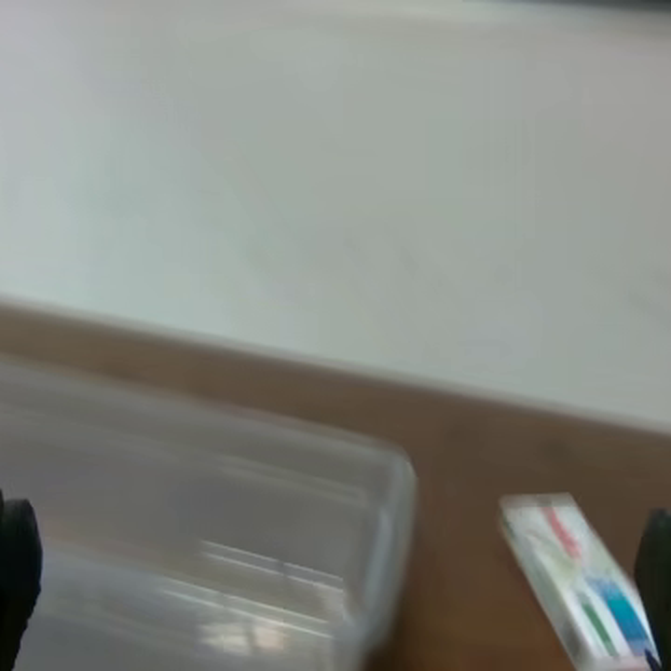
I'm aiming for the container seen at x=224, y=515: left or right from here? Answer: left
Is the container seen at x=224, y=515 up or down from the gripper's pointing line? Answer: down
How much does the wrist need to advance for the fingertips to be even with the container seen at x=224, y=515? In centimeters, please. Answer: 21.4 centimeters
